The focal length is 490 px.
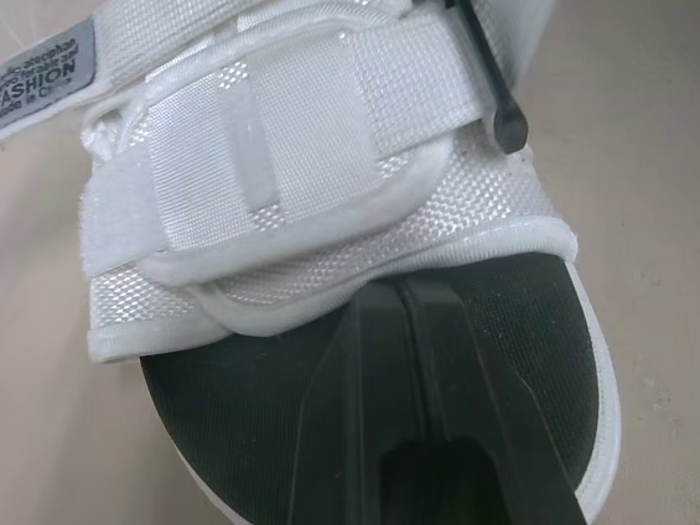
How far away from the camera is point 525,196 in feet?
0.305

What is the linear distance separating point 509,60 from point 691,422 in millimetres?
70

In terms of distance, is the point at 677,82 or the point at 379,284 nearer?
the point at 379,284

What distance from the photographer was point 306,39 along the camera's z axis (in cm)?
9.6

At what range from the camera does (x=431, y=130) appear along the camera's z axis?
8.4cm

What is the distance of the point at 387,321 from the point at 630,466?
0.050 m

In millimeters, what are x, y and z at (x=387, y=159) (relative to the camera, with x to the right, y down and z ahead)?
(7, -18, 85)

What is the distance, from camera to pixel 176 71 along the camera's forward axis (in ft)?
0.346

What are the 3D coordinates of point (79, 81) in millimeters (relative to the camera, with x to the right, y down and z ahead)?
(-65, -44, 118)

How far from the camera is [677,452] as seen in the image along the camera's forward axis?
7.9cm

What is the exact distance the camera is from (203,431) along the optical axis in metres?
0.098

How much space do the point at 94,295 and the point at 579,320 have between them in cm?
10.0

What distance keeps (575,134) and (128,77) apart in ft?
0.352

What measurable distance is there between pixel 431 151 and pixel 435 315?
0.030 meters

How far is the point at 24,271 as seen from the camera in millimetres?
154

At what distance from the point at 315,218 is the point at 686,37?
118mm

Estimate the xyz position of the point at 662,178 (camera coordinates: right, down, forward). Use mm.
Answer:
(70, -19, 107)

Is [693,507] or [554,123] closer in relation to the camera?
[693,507]

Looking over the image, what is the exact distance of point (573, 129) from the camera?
0.401 feet

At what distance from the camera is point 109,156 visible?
0.114 metres

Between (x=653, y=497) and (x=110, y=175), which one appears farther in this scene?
(x=110, y=175)
